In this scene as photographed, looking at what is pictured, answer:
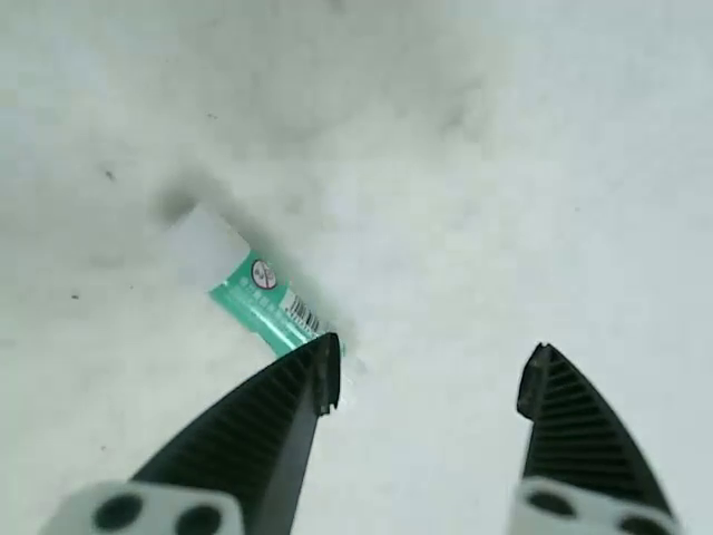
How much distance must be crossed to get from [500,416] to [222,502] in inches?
6.75

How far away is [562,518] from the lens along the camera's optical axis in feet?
0.231

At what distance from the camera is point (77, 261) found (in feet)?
0.513

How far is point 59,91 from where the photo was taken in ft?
0.462

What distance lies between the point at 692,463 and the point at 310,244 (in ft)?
0.777

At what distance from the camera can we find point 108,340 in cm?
16.7

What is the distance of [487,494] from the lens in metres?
0.233

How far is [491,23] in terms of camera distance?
16.4 centimetres

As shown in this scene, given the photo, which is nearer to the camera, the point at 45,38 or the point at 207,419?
the point at 207,419

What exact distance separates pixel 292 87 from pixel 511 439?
0.570ft

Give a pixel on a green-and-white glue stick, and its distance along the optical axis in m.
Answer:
[259, 292], 0.158 m

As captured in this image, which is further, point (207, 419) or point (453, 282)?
point (453, 282)

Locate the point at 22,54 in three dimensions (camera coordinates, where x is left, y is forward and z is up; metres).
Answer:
(0.094, 0.136, 0.058)

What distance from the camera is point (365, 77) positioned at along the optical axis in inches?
6.28

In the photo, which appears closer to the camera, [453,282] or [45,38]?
[45,38]

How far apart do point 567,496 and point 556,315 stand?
144 mm

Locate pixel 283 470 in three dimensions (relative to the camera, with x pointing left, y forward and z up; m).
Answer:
(0.015, 0.091, -0.037)

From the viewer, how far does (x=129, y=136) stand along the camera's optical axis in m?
0.149
